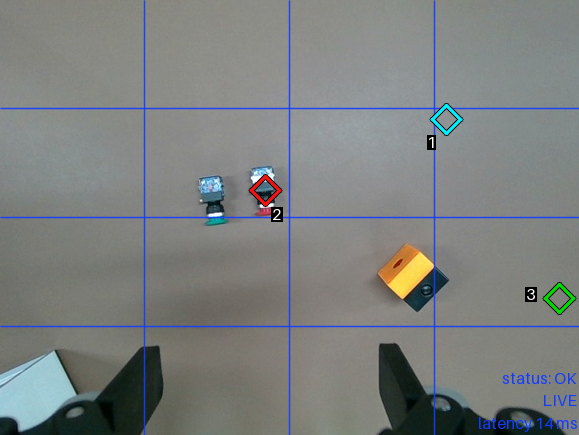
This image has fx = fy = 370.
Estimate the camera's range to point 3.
Around 629 millimetres.
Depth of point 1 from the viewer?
About 602 millimetres.
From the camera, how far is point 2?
Maybe 600 millimetres.
